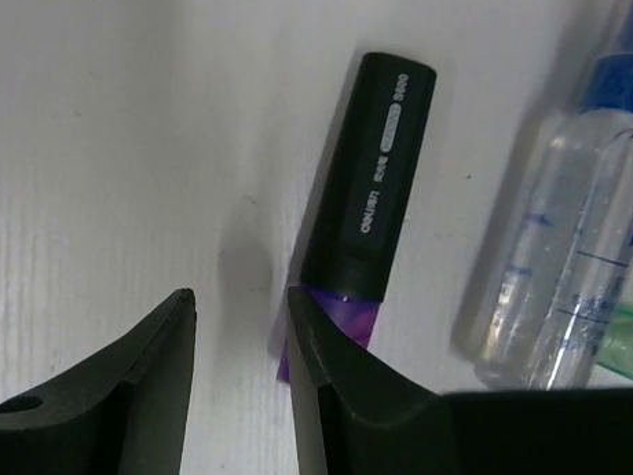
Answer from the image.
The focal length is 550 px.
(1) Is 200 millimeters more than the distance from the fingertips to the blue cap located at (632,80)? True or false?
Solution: true
